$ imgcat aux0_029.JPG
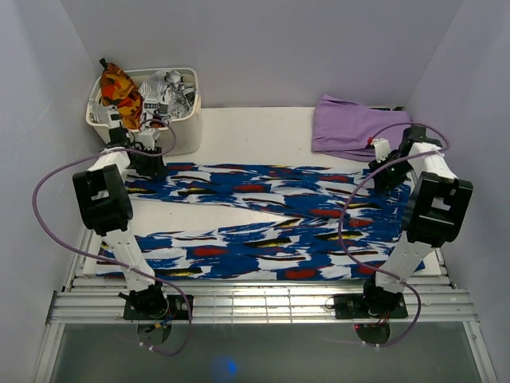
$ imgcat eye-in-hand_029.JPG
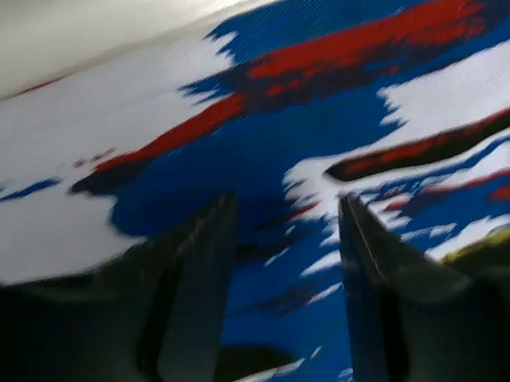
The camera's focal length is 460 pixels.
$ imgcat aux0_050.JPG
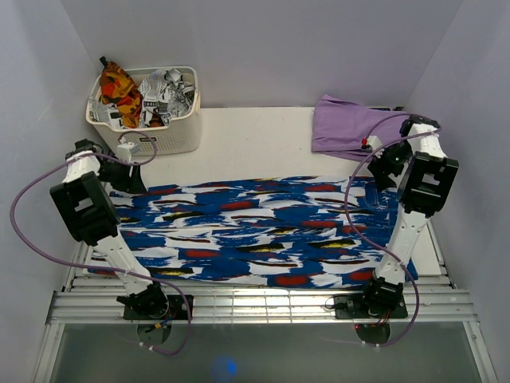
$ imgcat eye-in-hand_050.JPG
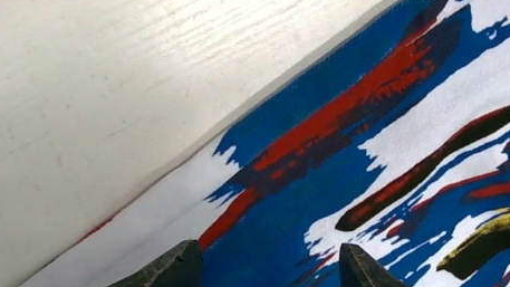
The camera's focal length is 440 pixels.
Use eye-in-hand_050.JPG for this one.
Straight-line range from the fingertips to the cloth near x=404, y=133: 9 centimeters.
